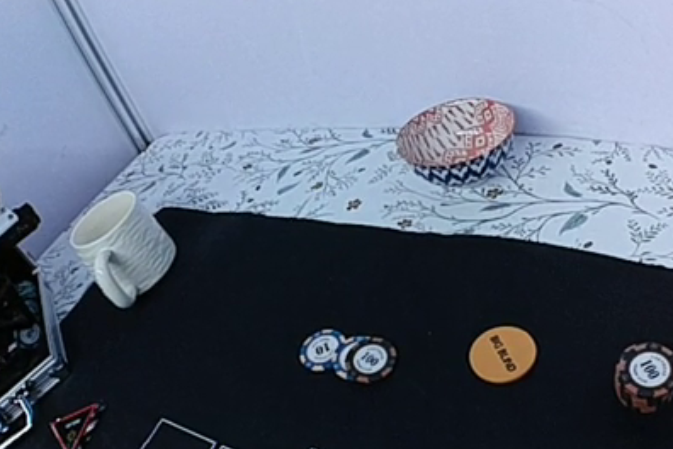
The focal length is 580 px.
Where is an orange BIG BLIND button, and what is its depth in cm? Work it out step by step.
Pixel: (505, 351)
Edges: (469, 355), (536, 355)
Size in the image = 536 - 469 = 67 px
Physical size: about 4.8 cm
Distance from the camera = focal length * physical size / size in the image = 580 * 4.8 / 67 = 41.6 cm
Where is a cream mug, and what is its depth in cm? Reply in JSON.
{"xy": [119, 240], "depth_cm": 54.0}
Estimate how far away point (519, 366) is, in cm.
40.1
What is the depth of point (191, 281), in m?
0.575
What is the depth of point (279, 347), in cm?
47.7
